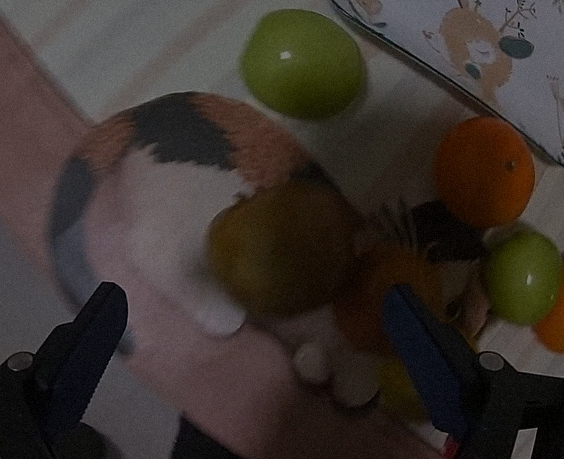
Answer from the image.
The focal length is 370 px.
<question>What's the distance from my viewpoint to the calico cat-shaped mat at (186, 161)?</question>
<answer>Looking through the camera, the calico cat-shaped mat at (186, 161) is about 189 millimeters away.</answer>
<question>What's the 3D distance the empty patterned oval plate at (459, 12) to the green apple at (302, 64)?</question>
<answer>The segment joining the empty patterned oval plate at (459, 12) and the green apple at (302, 64) has a length of 148 millimeters.</answer>
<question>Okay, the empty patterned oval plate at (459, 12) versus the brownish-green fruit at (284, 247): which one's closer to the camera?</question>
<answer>Of the empty patterned oval plate at (459, 12) and the brownish-green fruit at (284, 247), the shallower in depth is the brownish-green fruit.</answer>
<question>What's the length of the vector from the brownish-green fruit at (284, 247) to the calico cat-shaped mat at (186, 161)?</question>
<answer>The direct distance between the brownish-green fruit at (284, 247) and the calico cat-shaped mat at (186, 161) works out to 82 millimeters.</answer>
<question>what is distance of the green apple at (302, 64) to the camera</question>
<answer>The green apple at (302, 64) is at a depth of 149 millimeters.</answer>
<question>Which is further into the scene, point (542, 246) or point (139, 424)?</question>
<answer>When point (542, 246) and point (139, 424) are compared by camera distance, the farther is point (139, 424).</answer>
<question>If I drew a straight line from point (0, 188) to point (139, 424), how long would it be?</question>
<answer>The estimated distance from point (139, 424) to point (0, 188) is 1057 millimeters.</answer>
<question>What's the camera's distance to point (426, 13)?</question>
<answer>By my estimate, point (426, 13) is 196 millimeters from the camera.</answer>
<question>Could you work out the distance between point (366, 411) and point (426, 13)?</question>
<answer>Between point (366, 411) and point (426, 13), the distance is 257 millimeters.</answer>
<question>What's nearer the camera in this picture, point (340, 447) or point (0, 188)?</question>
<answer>Checking point (340, 447) against point (0, 188), the one with less depth is point (0, 188).</answer>
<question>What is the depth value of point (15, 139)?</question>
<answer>The z-distance from the camera to point (15, 139) is 174 millimeters.</answer>
